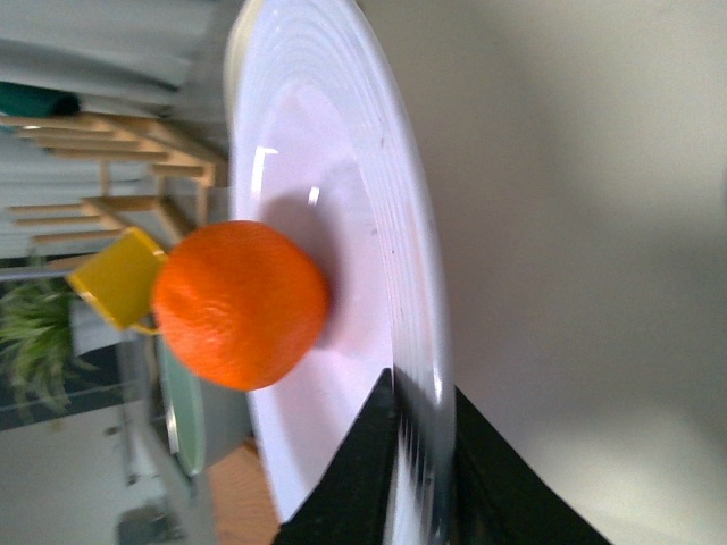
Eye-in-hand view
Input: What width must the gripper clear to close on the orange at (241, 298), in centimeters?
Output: 6.2 cm
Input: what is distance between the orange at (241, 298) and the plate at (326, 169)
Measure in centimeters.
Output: 6.1 cm
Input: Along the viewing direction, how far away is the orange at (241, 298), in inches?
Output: 6.1 in
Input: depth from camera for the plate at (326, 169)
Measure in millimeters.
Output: 178 mm
